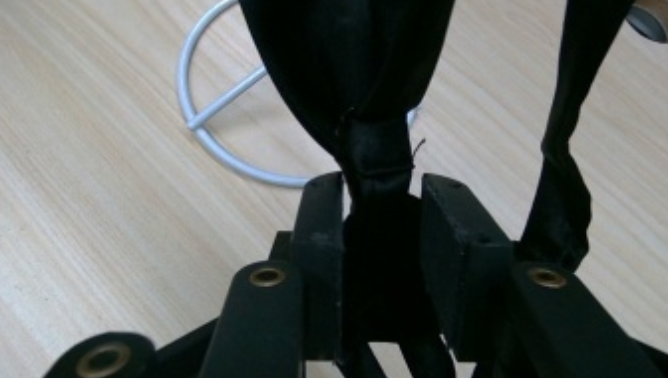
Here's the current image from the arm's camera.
For this image, determine the depth of pixel (24, 168).
A. 39.2 centimeters B. 6.7 centimeters C. 12.0 centimeters D. 21.7 centimeters
D. 21.7 centimeters
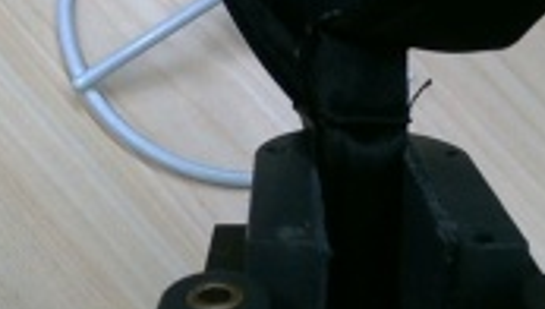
For this image, determine the depth of pixel (505, 253).
A. 2.9 centimeters B. 4.7 centimeters C. 7.5 centimeters D. 1.8 centimeters
C. 7.5 centimeters
